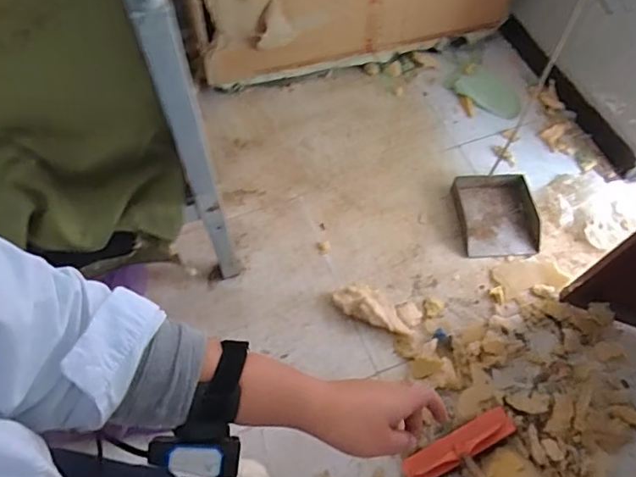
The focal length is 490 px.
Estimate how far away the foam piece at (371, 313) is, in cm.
132.5
